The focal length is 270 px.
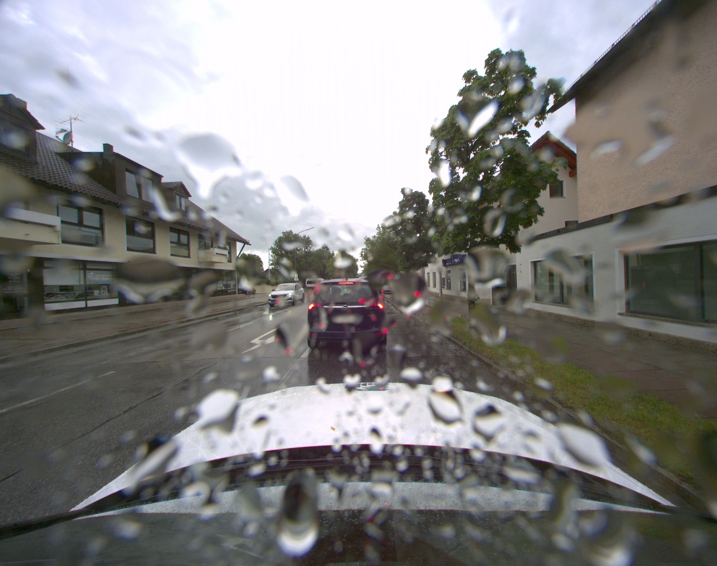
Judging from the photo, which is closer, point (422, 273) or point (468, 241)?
point (468, 241)

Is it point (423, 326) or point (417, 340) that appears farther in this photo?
point (417, 340)

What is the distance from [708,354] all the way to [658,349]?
603 mm

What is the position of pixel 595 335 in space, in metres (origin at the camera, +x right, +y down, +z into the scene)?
(5.76, 1.31, 6.65)

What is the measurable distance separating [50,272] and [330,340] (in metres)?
16.0

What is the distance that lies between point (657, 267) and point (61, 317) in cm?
2300

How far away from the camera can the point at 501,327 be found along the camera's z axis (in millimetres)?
8254

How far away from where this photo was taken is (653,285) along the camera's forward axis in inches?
345

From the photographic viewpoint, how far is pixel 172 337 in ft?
27.9

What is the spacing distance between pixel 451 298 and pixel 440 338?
48.8 feet

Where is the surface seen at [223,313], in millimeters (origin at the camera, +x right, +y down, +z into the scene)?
(-8097, 1836, 15518)

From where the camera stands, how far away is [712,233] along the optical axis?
4.82 meters

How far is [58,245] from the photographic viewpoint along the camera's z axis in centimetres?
1181

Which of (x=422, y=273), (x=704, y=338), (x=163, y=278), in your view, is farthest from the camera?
(x=422, y=273)

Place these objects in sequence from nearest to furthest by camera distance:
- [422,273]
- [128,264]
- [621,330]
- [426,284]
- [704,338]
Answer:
1. [704,338]
2. [621,330]
3. [128,264]
4. [426,284]
5. [422,273]

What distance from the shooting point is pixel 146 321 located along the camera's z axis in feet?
39.4

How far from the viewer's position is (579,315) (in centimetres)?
805

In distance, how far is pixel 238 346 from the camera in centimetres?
661

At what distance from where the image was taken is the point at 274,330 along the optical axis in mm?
8826

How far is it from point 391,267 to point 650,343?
40.0 m

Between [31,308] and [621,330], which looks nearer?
[621,330]

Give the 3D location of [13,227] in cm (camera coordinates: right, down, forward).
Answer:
(-1339, -203, 1028)

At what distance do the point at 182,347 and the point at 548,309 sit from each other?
11.5 metres
